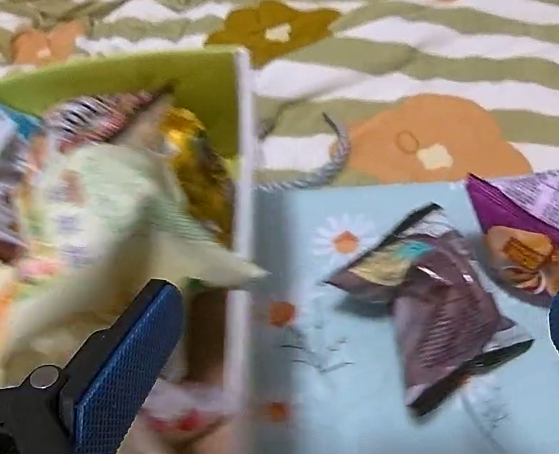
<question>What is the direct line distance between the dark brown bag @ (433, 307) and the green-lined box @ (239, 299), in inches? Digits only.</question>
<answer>4.2</answer>
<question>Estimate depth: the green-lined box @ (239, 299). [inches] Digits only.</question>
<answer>8.0</answer>
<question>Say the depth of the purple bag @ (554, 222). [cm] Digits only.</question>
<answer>23.4</answer>
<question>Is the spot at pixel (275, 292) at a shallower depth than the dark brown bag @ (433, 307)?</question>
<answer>No.</answer>
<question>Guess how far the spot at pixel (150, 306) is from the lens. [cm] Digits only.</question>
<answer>10.4</answer>
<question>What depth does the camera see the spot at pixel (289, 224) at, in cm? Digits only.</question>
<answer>35.5</answer>
